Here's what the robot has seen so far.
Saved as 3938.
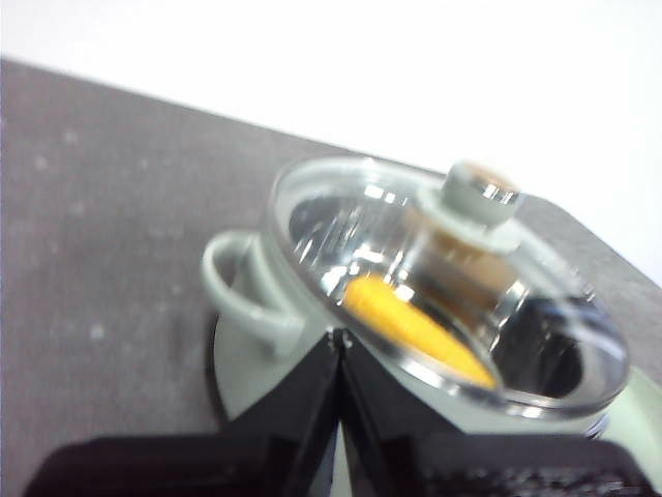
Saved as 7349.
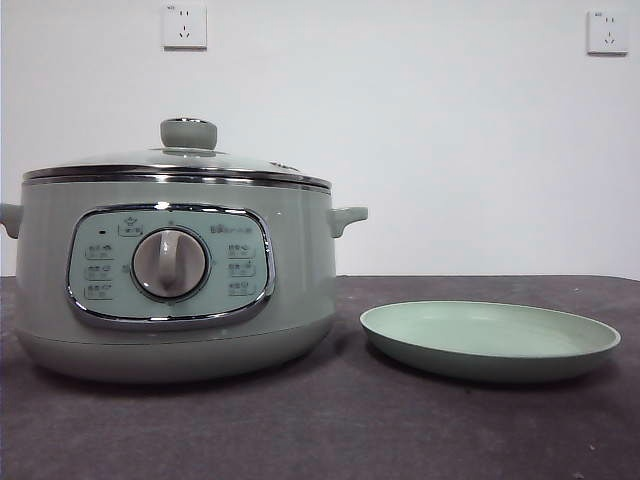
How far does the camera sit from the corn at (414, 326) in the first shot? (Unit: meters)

0.329 meters

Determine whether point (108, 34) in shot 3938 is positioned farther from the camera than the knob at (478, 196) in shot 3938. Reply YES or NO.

YES

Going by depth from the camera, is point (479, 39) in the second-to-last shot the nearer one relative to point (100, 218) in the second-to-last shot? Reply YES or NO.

NO

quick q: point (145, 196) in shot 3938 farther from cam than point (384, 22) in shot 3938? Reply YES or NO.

NO

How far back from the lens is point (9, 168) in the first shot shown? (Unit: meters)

0.451 meters

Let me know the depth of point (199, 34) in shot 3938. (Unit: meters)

0.699 meters

